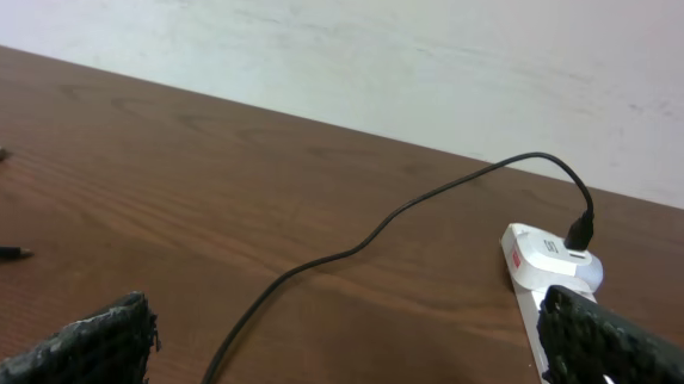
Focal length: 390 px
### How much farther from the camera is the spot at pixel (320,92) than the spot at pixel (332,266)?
24.7 cm

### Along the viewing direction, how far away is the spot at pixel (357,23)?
53.8 cm

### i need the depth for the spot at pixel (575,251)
33.6 cm

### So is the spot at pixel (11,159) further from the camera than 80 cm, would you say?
no

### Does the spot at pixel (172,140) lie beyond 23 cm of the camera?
yes

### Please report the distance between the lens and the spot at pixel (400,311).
31.9 cm

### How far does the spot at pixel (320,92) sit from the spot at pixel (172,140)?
22.9 cm

